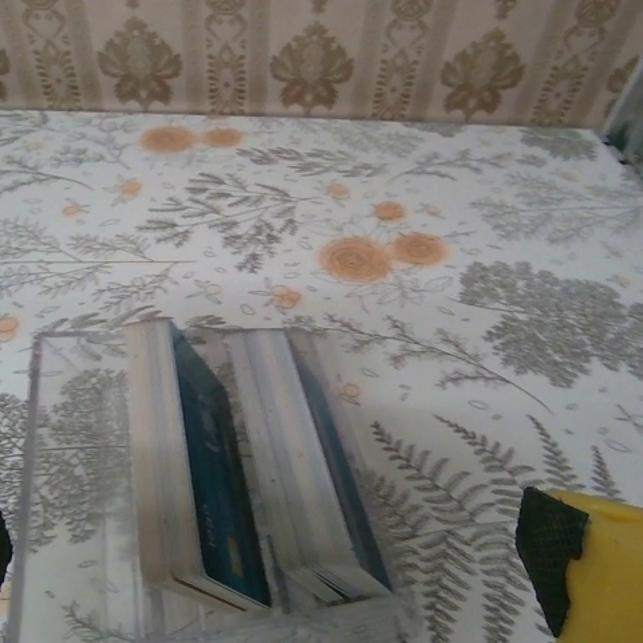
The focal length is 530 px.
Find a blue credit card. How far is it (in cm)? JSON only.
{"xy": [233, 565], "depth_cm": 14.5}
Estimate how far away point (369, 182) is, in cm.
36.1
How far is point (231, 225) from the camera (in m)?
0.324
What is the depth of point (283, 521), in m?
0.147
